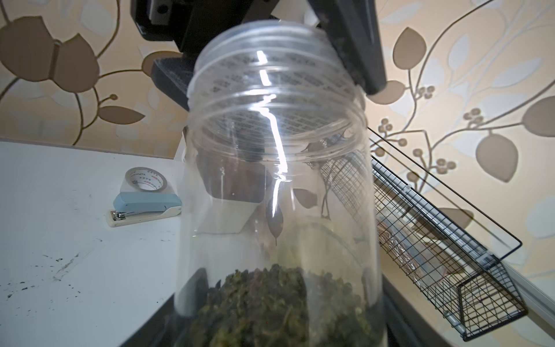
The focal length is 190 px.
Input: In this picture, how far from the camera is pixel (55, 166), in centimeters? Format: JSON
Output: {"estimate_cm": 46.4}
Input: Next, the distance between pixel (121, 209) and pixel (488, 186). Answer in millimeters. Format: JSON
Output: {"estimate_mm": 777}
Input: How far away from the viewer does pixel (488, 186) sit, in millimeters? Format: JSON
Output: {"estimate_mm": 386}
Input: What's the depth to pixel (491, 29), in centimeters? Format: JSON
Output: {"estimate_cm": 40.2}
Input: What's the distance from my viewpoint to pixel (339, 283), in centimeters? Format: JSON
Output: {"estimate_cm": 6.5}
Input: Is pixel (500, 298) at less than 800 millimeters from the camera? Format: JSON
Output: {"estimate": true}
